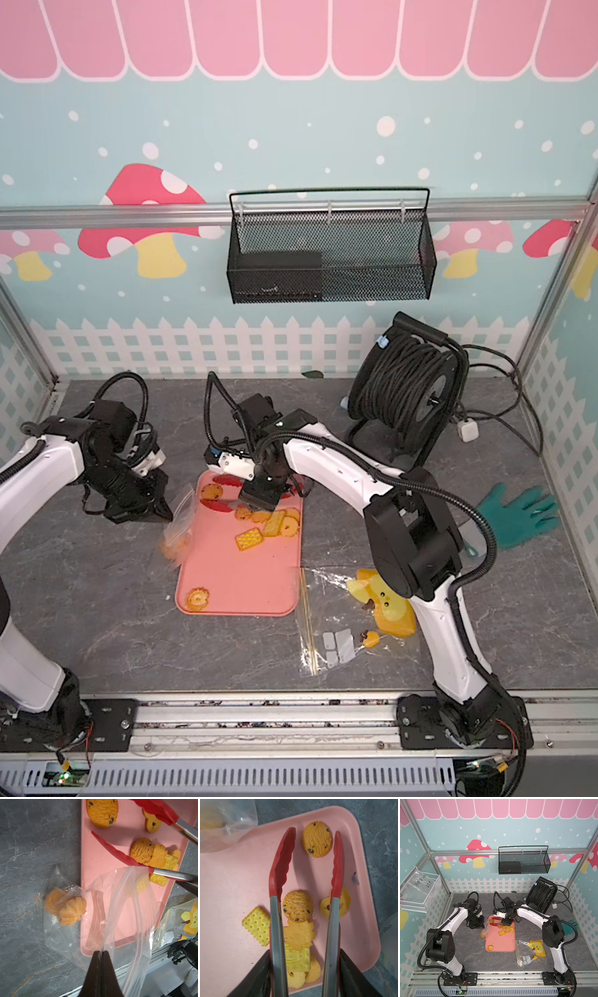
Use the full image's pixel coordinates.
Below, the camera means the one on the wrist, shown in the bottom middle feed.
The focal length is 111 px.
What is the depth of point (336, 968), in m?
0.067
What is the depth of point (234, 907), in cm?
15.8
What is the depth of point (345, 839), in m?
0.155
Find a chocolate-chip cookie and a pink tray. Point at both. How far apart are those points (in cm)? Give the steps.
Chocolate-chip cookie: at (317, 839), depth ≈ 14.8 cm
Pink tray: at (217, 902), depth ≈ 15.6 cm
Offset across the image ≈ 16.0 cm
Depth offset = 15.6 − 14.8 = 0.8 cm
Straight-line distance = √(offset across the image² + depth offset²) = √(16.0² + 0.8²) = 16.0 cm
